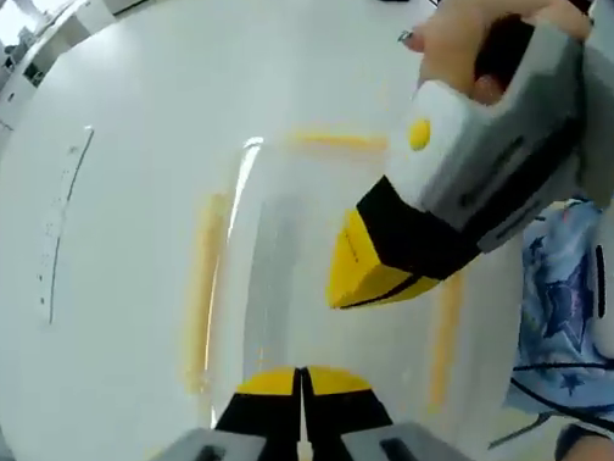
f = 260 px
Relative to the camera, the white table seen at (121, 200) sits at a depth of 0.234 metres.
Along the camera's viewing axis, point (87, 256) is 0.221 metres out.
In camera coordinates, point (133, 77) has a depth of 0.293 metres.
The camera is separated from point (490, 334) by 0.182 metres.
